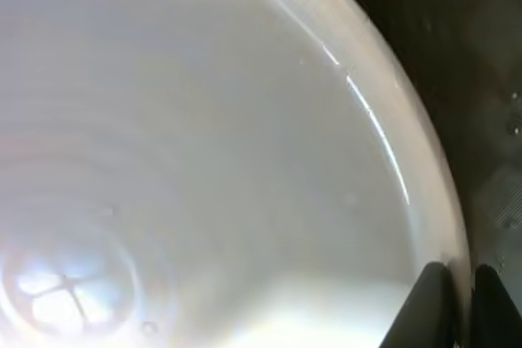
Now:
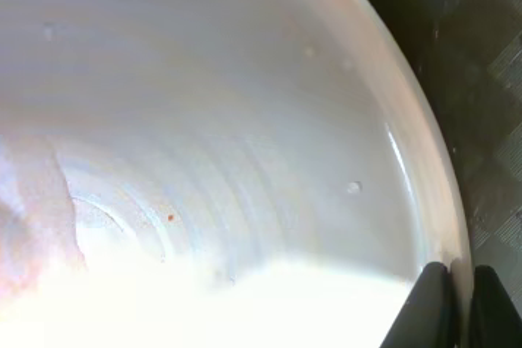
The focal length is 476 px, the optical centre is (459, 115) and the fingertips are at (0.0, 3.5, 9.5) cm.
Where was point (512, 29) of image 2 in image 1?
[488, 82]
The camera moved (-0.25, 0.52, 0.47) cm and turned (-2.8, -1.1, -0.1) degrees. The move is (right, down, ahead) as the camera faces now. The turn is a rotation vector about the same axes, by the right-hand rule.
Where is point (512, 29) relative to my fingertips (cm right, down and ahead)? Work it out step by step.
Same point in image 1: (488, 82)
Lens distortion: small
Without the rotation = (488, 82) rotated by (2.8, 1.1, 0.1) degrees = (497, 59)
Parallax in y = 59 − 29 = 30 px
Pixels from centre = 59 − 115 = -56 px
Depth = (focal length × move down − pixels from centre × move ahead) ÷ parallax = (476 × 0.52 − (-56) × 0.47) ÷ 30 = (247.52 − (-26.32)) ÷ 30 = 273.84 ÷ 30 = 9.1 cm
Right of the camera = (x − centre x) × depth ÷ focal length = (512 − 459) × 9.1 ÷ 476 = 1.0 cm
Down from the camera = (y − centre y) × depth ÷ focal length = (29 − 115) × 9.1 ÷ 476 = -1.6 cm
From the fingertips = (right, down, depth) − fingertips = (1.0, -1.6, 9.1) − (0.0, 3.5, 9.5) = (1.0, -5.1, -0.4) cm
Between the fingers? no
